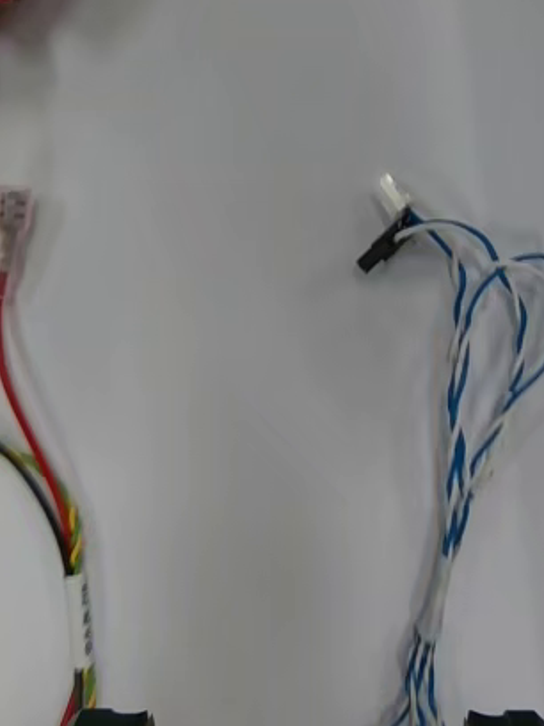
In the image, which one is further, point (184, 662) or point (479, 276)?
point (184, 662)

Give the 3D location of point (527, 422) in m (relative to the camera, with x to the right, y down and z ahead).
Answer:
(0.053, 0.012, 0.143)

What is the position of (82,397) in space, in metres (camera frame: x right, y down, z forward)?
(-0.041, 0.008, 0.155)

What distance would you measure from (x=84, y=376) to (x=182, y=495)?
3.3 centimetres

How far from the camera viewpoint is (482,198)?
0.452 feet

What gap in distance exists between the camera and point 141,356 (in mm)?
151

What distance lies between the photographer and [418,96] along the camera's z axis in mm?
136

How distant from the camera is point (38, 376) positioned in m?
0.155

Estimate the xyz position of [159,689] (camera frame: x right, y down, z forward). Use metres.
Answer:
(-0.027, 0.077, 0.163)

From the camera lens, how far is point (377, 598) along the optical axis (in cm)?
15.3

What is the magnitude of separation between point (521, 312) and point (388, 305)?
2.7 cm

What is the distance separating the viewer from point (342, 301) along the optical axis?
0.144m

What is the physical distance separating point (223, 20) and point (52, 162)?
0.045 m

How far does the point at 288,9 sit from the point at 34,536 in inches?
4.90

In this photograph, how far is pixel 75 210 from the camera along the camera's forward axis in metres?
0.149

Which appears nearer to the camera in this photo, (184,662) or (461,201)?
(461,201)

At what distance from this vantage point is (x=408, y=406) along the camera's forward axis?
0.146 meters

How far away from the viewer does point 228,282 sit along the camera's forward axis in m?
0.147

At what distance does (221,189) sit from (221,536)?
0.244 feet
